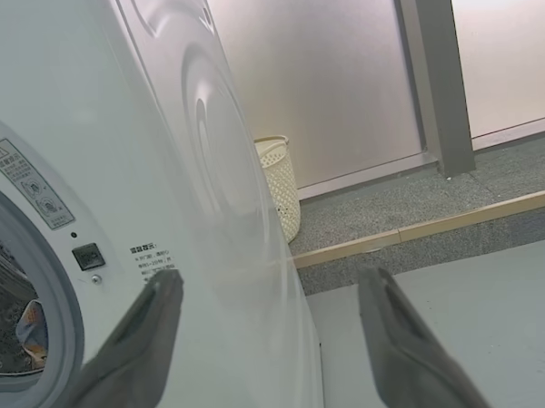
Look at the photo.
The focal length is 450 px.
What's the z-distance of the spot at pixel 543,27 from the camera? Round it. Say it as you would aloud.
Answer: forty-five inches
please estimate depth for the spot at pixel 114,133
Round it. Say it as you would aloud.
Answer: thirteen inches
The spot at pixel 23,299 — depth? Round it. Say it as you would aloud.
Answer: twenty-two inches
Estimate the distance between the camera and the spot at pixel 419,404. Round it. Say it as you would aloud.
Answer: three inches
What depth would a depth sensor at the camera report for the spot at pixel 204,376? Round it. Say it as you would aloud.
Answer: sixteen inches
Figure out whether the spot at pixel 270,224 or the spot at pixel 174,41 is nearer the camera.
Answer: the spot at pixel 174,41
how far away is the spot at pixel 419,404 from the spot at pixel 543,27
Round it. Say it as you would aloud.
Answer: fifty-three inches
